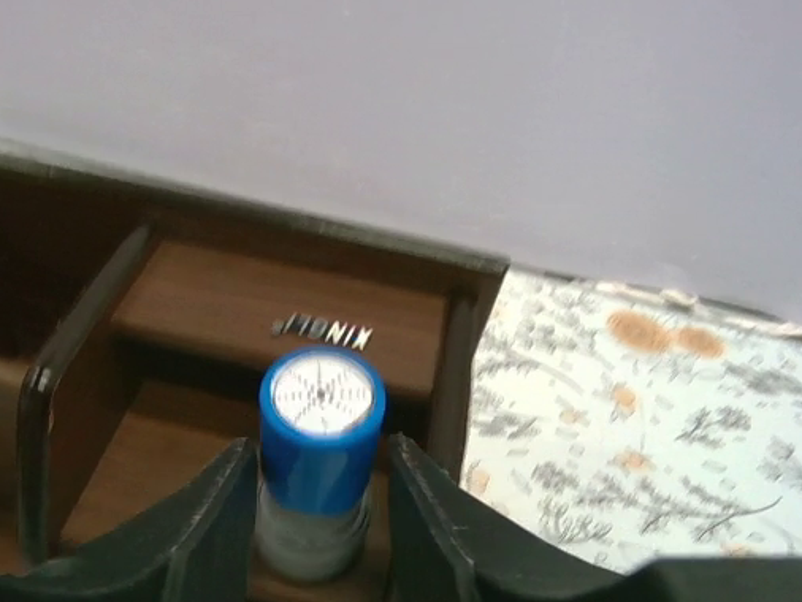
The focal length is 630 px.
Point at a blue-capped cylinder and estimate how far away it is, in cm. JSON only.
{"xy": [320, 393], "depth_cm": 13.3}
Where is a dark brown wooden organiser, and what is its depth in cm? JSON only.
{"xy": [116, 298], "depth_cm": 17.6}
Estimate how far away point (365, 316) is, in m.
0.18
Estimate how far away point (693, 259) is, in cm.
43.9
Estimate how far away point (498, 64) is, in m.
0.39
